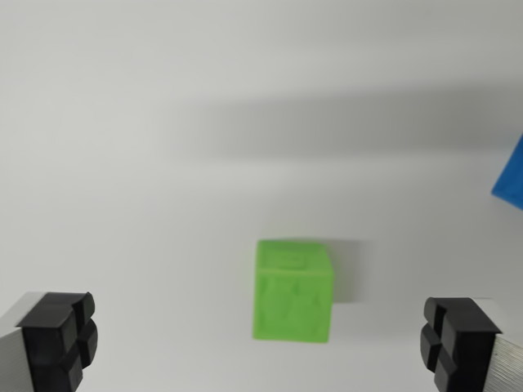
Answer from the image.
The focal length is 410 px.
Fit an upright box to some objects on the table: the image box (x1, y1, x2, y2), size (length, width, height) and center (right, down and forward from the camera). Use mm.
green block: [253, 241, 333, 342], [56, 52, 53], [22, 68, 308] mm

